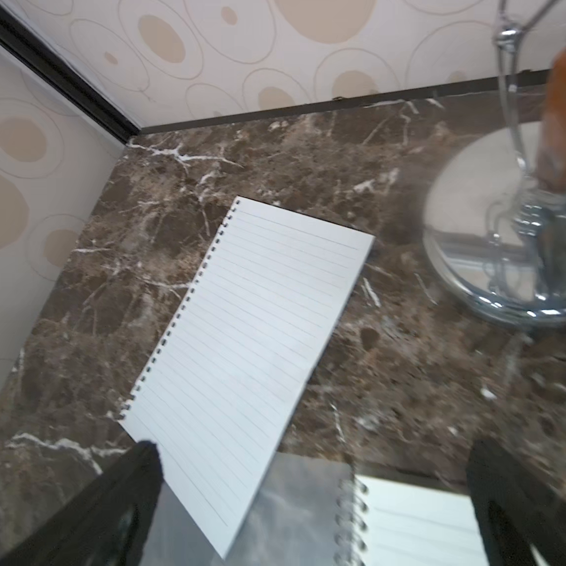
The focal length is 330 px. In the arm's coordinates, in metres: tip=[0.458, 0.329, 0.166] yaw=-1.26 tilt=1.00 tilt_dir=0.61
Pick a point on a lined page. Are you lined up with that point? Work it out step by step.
Lined page: pixel (423, 530)
Spot straight below the gripper: (410, 454)
Error right in the image ≈ 0.003 m
Error up in the image ≈ -0.038 m
Image right, in the arm's axes = (cos(yaw), sin(yaw)) = (cos(-1.26), sin(-1.26)) = (0.306, -0.952)
Image up, in the arm's axes = (-sin(yaw), cos(yaw)) = (0.952, 0.306)
Move = error right × image right + error up × image up = 0.003 × (0.306, -0.952) + (-0.038) × (0.952, 0.306) = (-0.035, -0.014) m
New position = tip + move = (0.458, 0.329) + (-0.035, -0.014) = (0.423, 0.315) m
Length of the move = √((-0.035)² + (-0.014)²) = 0.038 m
Lined up (within 0.02 m)? 0.038 ≥ 0.02, so no
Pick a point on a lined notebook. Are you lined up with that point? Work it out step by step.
Lined notebook: pixel (225, 375)
Spot straight below the gripper: (410, 454)
Error right in the image ≈ -0.157 m
Error up in the image ≈ 0.057 m
Image right, in the arm's axes = (cos(yaw), sin(yaw)) = (cos(-1.26), sin(-1.26)) = (0.306, -0.952)
Image up, in the arm's axes = (-sin(yaw), cos(yaw)) = (0.952, 0.306)
Move = error right × image right + error up × image up = -0.157 × (0.306, -0.952) + 0.057 × (0.952, 0.306) = (0.006, 0.167) m
New position = tip + move = (0.458, 0.329) + (0.006, 0.167) = (0.464, 0.496) m
Length of the move = √(0.006² + 0.167²) = 0.167 m
Lined up (within 0.02 m)? 0.167 ≥ 0.02, so no
